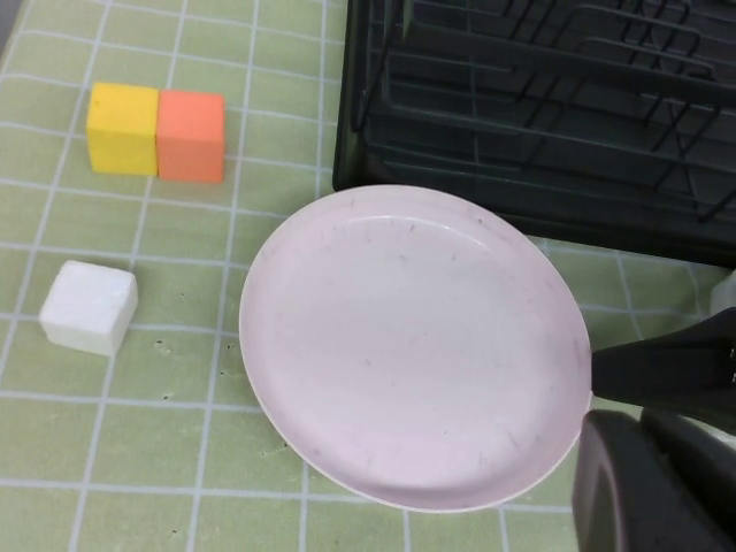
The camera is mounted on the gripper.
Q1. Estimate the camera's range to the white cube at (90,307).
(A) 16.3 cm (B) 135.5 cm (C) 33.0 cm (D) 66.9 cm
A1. C

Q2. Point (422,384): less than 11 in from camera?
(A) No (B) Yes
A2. A

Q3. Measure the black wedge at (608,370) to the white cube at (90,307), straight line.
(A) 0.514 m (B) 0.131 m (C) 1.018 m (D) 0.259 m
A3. D

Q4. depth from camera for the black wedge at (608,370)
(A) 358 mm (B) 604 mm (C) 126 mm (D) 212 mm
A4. A

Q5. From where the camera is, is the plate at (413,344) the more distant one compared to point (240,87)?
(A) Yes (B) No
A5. B

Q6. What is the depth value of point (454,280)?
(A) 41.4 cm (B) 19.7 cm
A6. A

